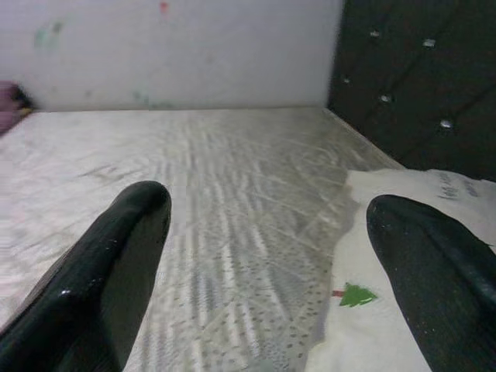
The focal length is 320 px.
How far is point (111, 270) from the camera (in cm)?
6.3
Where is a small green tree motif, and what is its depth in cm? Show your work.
Position in the image: (353, 295)
Edge pixels: (342, 293), (371, 301)
Apparent span = √((371 − 342)² + (301 − 293)²) = 30 px
Physical span ≈ 3.6 cm
Distance = focal length × physical span / apparent span = 320 × 3.6 / 30 = 38.4 cm
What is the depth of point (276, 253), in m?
0.617
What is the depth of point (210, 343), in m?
0.452
